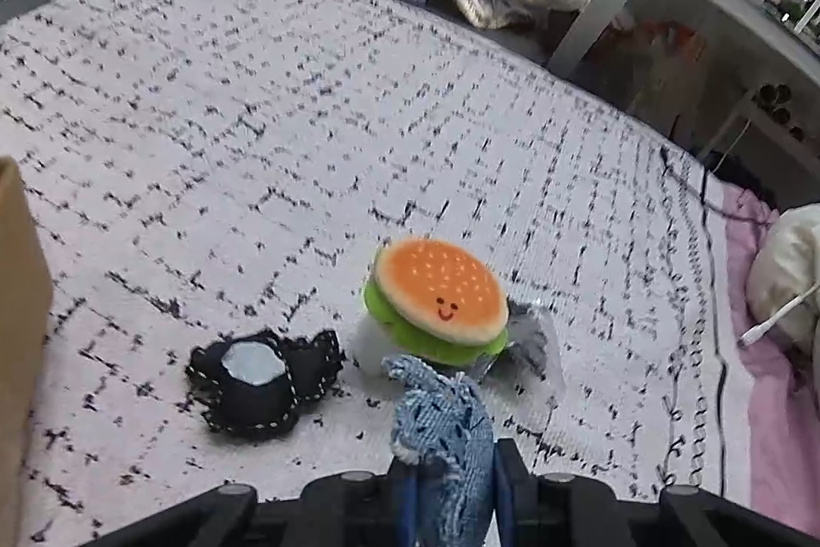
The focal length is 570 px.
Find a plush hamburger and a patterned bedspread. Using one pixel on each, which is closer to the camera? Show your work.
Plush hamburger: pixel (433, 295), depth ≈ 21.4 cm
Patterned bedspread: pixel (219, 128), depth ≈ 33.6 cm
Compare the depths: 21.4 < 33.6
Closer: plush hamburger
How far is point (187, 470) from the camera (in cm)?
19.9
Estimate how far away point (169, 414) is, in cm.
21.5
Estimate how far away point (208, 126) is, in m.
0.33
